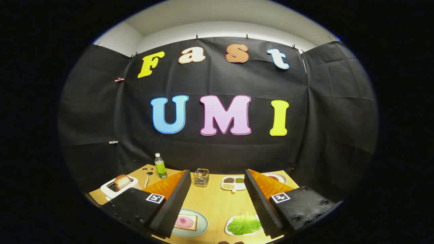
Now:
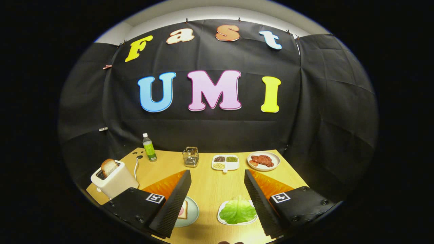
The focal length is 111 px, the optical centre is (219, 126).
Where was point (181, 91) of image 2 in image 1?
[193, 115]
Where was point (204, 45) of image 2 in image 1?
[215, 67]
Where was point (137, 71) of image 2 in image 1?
[150, 89]
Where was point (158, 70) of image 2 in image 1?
[171, 92]
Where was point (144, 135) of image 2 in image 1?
[157, 154]
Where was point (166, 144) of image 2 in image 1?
[178, 165]
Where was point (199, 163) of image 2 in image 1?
[209, 183]
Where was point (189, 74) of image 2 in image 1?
[201, 99]
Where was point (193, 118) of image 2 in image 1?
[204, 141]
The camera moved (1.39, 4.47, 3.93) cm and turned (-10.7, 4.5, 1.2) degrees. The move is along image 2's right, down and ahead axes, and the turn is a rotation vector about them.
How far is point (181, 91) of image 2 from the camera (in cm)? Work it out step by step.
Match in image 1: (193, 115)
Lens distortion: too large to triangulate
Depth ≈ 70.1 cm
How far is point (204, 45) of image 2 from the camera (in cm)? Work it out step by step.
Match in image 1: (215, 67)
Lens distortion: too large to triangulate
Depth ≈ 61.1 cm
